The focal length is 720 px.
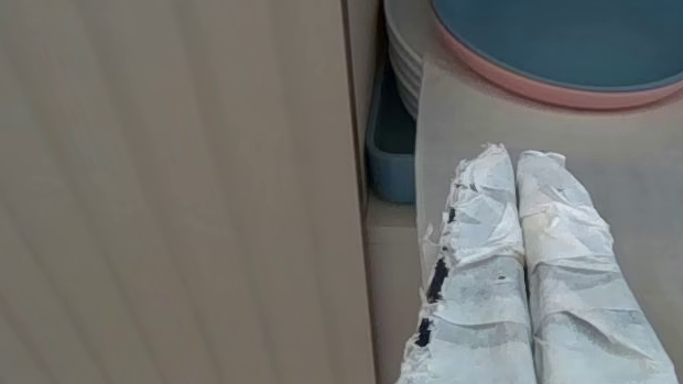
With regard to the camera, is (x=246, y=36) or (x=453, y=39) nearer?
(x=246, y=36)

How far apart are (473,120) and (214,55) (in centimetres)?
15.1

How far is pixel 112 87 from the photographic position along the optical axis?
36.5 centimetres

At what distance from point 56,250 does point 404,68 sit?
234 mm

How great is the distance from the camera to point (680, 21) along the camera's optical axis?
0.459 meters

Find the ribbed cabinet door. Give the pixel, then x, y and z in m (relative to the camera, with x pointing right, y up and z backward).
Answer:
(44, 144), at (-0.148, 0.024, -0.396)

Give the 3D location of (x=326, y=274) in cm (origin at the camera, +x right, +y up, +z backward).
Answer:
(-0.7, -5.0, -44.1)

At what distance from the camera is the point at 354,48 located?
0.349 meters

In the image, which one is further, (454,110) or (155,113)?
(454,110)

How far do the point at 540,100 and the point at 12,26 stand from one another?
267 mm

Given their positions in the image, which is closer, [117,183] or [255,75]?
[255,75]

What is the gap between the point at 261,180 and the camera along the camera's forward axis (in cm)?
39.4

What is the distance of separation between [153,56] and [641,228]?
11.11 inches

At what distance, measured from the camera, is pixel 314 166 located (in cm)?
38.4

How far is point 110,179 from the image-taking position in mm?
407

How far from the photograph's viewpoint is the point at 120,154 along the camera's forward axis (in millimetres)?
394

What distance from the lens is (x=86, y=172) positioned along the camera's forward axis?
0.405m

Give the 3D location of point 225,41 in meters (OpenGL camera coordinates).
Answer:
(-0.050, 0.068, -0.340)
